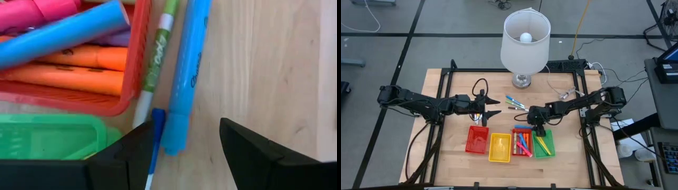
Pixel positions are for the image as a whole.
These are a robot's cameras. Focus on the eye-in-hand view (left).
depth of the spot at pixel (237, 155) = 8.3 cm
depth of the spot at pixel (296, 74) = 12.3 cm
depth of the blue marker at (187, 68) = 11.5 cm
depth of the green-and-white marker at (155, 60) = 12.4 cm
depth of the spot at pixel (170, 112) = 11.6 cm
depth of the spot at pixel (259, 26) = 13.0 cm
